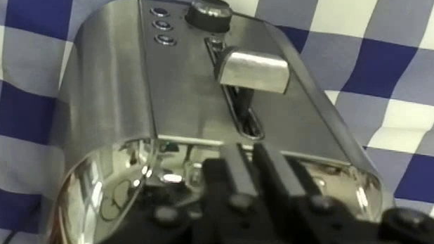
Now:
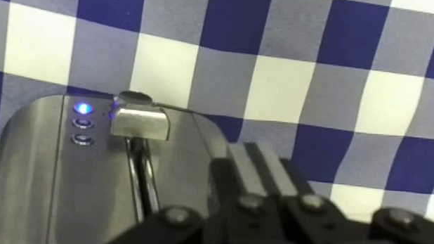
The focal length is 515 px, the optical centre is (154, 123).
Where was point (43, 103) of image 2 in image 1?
[118, 6]
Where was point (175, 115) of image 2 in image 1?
[247, 23]
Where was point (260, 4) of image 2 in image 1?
out of view
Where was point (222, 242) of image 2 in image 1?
on the gripper
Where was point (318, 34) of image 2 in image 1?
out of view
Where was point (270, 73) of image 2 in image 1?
out of view
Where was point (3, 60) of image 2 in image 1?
out of view
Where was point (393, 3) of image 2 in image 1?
out of view
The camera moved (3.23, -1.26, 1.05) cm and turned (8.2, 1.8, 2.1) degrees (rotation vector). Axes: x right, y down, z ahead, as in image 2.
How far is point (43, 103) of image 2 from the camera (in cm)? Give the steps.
In image 1: (118, 6)
Lens distortion: small
Without the rotation = (118, 6) rotated by (-8.2, -1.8, -2.1) degrees = (100, 83)
Parallax in x = 100 - 43 = 57 px
Pixels from centre = 100 - 154 = -54 px
Depth = (focal length × move right - pixels from centre × move ahead) / parallax = (515 × 3.23 - (-54) × 1.05) / 57 = (1663.45 - (-56.7)) / 57 = 1720.15 / 57 = 30.2 cm
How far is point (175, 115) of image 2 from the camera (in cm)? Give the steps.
In image 1: (247, 23)
Lens distortion: small
Without the rotation = (247, 23) rotated by (-8.2, -1.8, -2.1) degrees = (227, 95)
Parallax in x = 227 - 175 = 52 px
Pixels from centre = 227 - 154 = 73 px
Depth = (focal length × move right - pixels from centre × move ahead) / parallax = (515 × 3.23 - 73 × 1.05) / 52 = (1663.45 - 76.65) / 52 = 1586.8 / 52 = 30.5 cm
